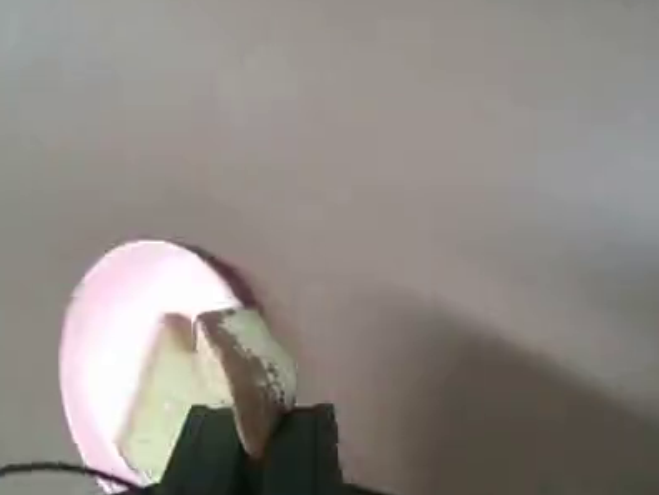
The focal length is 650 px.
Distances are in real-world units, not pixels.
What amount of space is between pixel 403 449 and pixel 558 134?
0.20 metres

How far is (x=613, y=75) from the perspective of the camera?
0.32 meters

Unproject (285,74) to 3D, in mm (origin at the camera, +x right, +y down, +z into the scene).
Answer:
(-29, -115, 423)

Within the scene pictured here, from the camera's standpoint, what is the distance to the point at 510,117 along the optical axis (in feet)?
1.13

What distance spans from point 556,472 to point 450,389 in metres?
0.07

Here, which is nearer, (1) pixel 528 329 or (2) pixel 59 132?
(1) pixel 528 329

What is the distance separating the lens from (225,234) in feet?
1.48

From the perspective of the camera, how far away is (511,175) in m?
0.35

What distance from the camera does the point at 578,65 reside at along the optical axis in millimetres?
328

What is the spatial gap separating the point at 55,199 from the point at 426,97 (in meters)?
0.35

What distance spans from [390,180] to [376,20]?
3.83 inches

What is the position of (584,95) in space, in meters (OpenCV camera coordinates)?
(0.128, -0.076, 0.326)

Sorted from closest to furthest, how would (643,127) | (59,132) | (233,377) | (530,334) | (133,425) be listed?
(233,377), (643,127), (530,334), (133,425), (59,132)

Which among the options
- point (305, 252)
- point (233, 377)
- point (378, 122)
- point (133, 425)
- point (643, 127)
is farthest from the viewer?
point (133, 425)

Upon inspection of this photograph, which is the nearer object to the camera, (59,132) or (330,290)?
(330,290)

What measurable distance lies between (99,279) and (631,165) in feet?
1.22

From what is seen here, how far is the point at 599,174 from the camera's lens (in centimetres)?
32.3

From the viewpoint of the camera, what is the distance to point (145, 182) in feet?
1.62

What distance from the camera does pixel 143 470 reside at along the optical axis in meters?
0.47

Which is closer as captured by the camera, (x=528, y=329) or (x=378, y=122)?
(x=528, y=329)

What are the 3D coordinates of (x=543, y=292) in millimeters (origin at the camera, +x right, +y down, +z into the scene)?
(110, 23, 338)

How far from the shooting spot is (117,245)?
0.51 metres

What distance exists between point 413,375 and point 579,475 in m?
0.10
